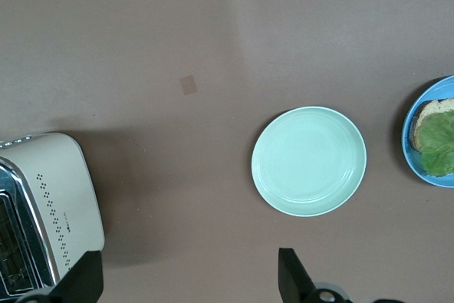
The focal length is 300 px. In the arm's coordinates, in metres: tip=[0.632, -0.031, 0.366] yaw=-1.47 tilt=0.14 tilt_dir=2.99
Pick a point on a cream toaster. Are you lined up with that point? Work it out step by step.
Cream toaster: at (55, 202)
Where the gripper would land: (212, 131)
Gap right in the picture ≈ -0.221 m
Gap up in the picture ≈ -0.072 m
Picture right, in the arm's axes = (cos(yaw), sin(yaw)) = (cos(-1.47), sin(-1.47)) = (0.101, -0.995)
Picture up, in the arm's axes = (-sin(yaw), cos(yaw)) = (0.995, 0.101)
Move = gap right * picture right + gap up * picture up = -0.221 * (0.101, -0.995) + (-0.072) * (0.995, 0.101) = (-0.094, 0.213) m
New position = tip + move = (0.632, -0.031) + (-0.094, 0.213) = (0.538, 0.182) m
Length of the move = sqrt((-0.094)^2 + 0.213^2) = 0.233 m
Lined up (within 0.02 m)? 0.233 >= 0.02, so no
